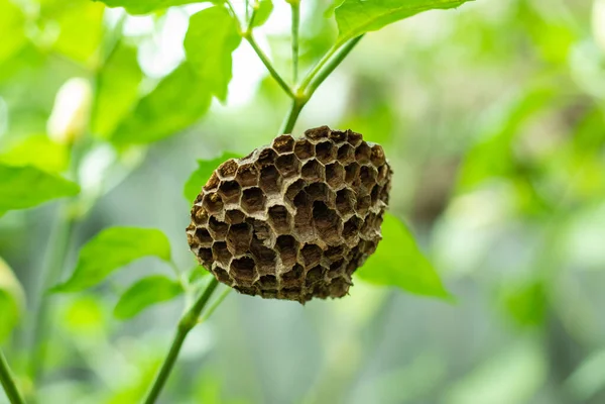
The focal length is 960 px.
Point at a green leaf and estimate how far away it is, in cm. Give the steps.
Location: (114, 255)
Endpoints: (53, 288), (163, 233)
Size in the image = sqrt((163 - 53)**2 + (288 - 233)**2) = 123 px
Actual size ~ 3.4 cm
Distance from the camera = focal length * actual size / size in the image = 960 * 3.4 / 123 = 26.5 cm
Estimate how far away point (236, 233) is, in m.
0.228
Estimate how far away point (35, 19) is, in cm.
33.8
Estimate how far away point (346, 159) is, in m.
0.226
